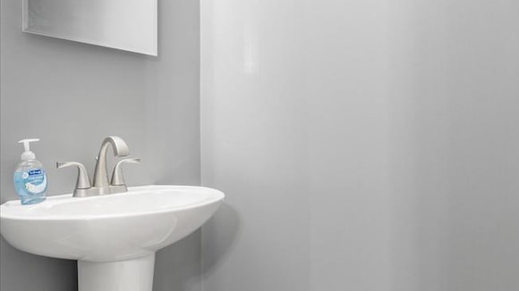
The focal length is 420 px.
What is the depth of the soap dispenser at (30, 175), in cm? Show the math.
Opposite edges: (23, 139), (34, 204)
Real size ≈ 16.0 cm
Size in the image = sqrt((34 - 23)^2 + (204 - 139)^2) = 66 px
Distance from the camera = focal length * real size / size in the image = 420 * 16.0 / 66 = 101.8 cm
